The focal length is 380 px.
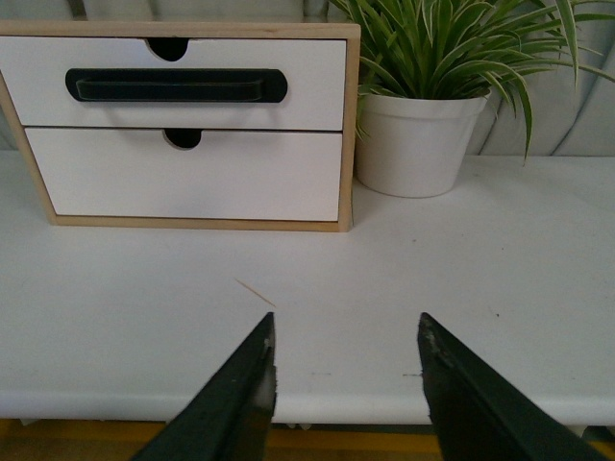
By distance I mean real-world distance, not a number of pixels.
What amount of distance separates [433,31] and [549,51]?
16.8cm

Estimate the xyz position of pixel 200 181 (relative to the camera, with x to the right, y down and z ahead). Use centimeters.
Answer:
(-11.5, -5.8, 41.0)

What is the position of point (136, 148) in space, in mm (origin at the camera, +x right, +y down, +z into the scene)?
(-176, -90, 392)

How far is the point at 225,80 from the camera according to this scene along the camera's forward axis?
1.103ft

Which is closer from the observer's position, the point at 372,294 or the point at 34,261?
the point at 372,294

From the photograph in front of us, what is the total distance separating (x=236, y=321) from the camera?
320 mm

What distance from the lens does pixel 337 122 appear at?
0.37 meters

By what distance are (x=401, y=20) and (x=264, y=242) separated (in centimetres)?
29.5

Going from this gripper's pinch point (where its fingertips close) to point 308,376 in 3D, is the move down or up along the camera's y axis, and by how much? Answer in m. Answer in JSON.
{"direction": "down", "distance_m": 0.078}

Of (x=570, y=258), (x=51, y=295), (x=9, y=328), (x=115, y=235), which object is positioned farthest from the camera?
(x=115, y=235)

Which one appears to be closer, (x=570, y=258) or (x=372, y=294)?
(x=372, y=294)

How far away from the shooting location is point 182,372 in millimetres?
276

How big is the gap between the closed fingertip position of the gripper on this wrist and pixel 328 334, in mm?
214

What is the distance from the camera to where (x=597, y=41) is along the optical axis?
21.05 inches

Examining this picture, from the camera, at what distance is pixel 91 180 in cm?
41.6

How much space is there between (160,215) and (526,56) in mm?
432

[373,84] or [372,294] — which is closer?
[372,294]

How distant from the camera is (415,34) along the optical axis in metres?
0.42

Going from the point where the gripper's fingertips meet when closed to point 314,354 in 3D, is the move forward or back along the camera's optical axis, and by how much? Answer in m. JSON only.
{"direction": "forward", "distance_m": 0.188}

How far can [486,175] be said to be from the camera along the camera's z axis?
0.58 meters

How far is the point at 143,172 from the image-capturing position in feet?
1.34

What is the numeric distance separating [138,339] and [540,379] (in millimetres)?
302

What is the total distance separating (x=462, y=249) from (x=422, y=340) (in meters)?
0.34

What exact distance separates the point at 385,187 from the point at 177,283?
0.971 feet

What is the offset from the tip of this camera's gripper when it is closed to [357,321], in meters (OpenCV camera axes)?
(0.034, 0.049, 0.218)

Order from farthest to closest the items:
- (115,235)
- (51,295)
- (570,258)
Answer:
(115,235) > (570,258) > (51,295)

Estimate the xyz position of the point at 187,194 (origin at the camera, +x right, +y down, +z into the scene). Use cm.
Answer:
(-13.2, -4.5, 42.0)
